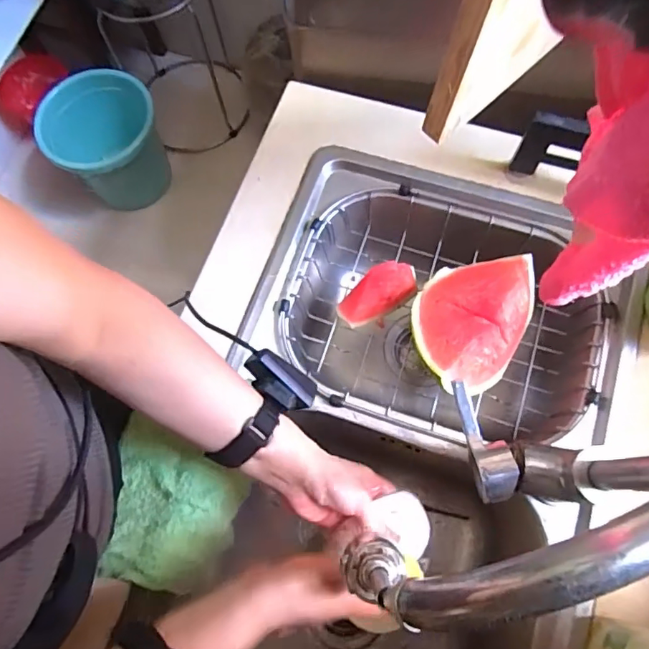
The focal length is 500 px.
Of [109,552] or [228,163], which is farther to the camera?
[228,163]

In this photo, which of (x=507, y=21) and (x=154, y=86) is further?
(x=154, y=86)

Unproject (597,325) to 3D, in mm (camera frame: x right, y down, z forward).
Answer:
(308, 1, 564)

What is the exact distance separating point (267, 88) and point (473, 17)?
1376mm

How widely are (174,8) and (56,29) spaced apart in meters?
0.546

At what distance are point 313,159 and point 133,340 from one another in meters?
0.377

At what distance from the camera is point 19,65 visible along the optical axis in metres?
1.660

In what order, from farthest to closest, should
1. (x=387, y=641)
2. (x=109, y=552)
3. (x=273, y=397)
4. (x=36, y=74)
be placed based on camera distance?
(x=36, y=74) → (x=387, y=641) → (x=109, y=552) → (x=273, y=397)

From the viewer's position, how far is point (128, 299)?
0.372m

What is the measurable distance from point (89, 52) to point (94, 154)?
18.48 inches

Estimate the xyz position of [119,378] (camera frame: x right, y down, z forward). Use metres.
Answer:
(-0.152, 0.040, 0.371)

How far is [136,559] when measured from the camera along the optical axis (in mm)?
492

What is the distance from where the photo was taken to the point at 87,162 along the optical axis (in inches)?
53.69

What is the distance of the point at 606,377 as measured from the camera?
54.6 cm

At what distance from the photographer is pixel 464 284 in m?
0.577

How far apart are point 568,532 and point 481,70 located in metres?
0.445

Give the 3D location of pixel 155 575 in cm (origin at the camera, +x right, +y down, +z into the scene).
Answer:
(-16.5, 24.6, 49.0)

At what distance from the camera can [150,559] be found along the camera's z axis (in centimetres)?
49.1

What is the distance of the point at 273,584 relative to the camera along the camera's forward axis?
408mm

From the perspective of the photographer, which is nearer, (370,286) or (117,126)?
(370,286)

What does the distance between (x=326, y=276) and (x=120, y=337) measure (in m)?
0.348

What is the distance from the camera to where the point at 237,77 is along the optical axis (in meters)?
1.723

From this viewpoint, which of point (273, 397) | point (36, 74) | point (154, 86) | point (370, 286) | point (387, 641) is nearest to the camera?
point (273, 397)
